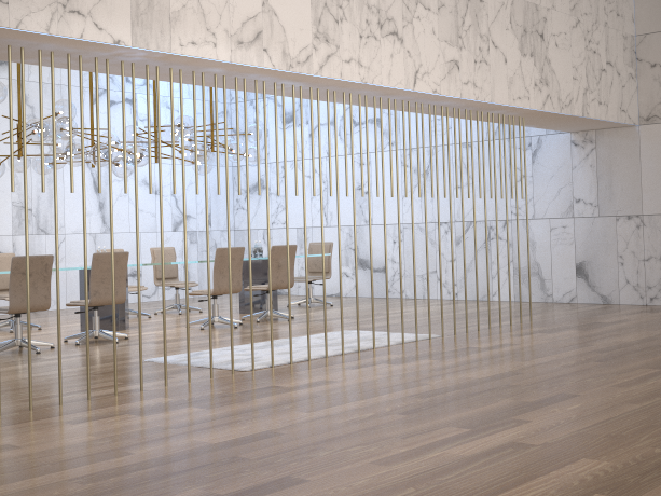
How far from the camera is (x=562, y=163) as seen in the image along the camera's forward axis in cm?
1438

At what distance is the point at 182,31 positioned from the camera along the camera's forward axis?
278 inches

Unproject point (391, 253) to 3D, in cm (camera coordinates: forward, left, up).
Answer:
(1636, -103, -10)

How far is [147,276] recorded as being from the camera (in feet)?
55.7

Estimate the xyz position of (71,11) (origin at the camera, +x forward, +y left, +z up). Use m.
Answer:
(6.27, 1.74, 1.60)

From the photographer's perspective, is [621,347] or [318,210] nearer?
[621,347]

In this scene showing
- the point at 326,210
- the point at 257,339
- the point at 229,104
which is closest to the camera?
the point at 257,339

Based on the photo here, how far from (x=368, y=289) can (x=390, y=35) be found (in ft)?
26.5

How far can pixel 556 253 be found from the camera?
14.5 m

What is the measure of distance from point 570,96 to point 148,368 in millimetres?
6586

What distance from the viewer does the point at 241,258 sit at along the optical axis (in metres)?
11.9

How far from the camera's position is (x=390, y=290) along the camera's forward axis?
16.4 metres

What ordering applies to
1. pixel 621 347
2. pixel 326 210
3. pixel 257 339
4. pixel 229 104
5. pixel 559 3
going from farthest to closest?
1. pixel 229 104
2. pixel 326 210
3. pixel 559 3
4. pixel 257 339
5. pixel 621 347

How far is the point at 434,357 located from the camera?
28.3 ft

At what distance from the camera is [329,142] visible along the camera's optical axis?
8.81m

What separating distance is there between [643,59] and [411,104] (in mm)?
4797

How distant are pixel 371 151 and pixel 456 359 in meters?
8.53

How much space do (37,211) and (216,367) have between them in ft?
26.7

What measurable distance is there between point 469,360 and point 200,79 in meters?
3.36

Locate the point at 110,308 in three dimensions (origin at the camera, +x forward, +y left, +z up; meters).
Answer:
(11.70, 2.72, -0.76)

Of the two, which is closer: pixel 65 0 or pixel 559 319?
pixel 65 0

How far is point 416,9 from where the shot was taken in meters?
9.47

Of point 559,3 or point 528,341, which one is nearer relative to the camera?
point 528,341
